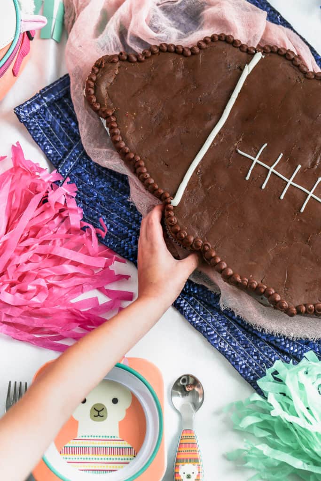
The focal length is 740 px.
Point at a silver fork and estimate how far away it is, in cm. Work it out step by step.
Location: (15, 394)
Opposite edges: (5, 411), (25, 382)
Span in pixels = sqrt((25 - 5)**2 + (411 - 382)**2) = 35 px
Real span ~ 3.5 cm
Distance = focal length * real span / span in pixels = 740 * 3.5 / 35 = 74.0 cm
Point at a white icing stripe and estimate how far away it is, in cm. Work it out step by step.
Location: (216, 128)
Opposite edges: (173, 205), (260, 52)
Span in pixels = sqrt((260 - 173)**2 + (205 - 52)**2) = 176 px
Real span ~ 19.1 cm
Distance = focal length * real span / span in pixels = 740 * 19.1 / 176 = 80.3 cm
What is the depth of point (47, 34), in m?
0.910
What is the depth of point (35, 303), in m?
0.802
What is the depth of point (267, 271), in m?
0.775
